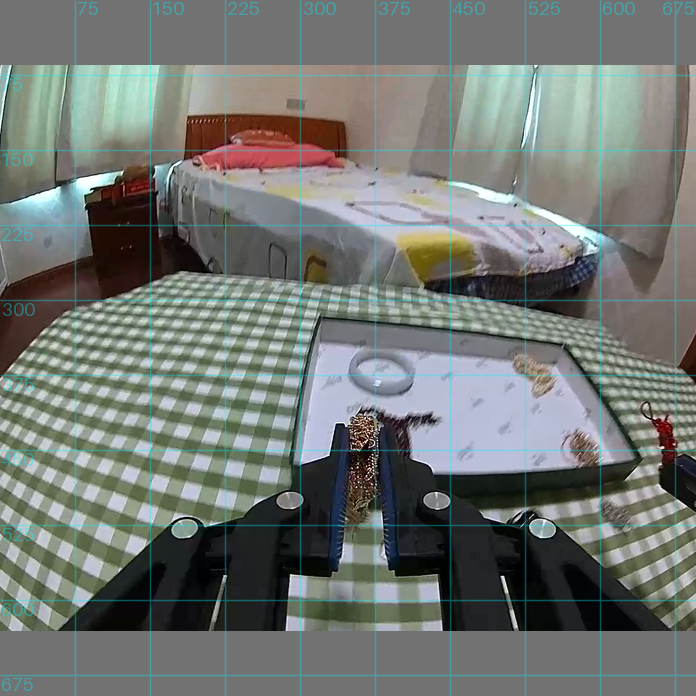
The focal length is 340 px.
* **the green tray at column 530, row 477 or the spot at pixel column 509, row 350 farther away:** the spot at pixel column 509, row 350
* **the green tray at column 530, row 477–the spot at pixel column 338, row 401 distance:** 18.6 cm
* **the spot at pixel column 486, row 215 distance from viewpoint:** 111.9 cm
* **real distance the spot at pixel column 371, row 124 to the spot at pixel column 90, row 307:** 264.6 cm
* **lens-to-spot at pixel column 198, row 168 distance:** 167.3 cm
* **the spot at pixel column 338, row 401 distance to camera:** 32.1 cm
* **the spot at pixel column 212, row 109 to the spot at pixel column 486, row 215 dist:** 205.7 cm
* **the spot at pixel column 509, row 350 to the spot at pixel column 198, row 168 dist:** 199.0 cm
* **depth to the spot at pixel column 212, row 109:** 185.3 cm
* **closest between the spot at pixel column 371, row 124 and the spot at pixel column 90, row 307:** the spot at pixel column 90, row 307
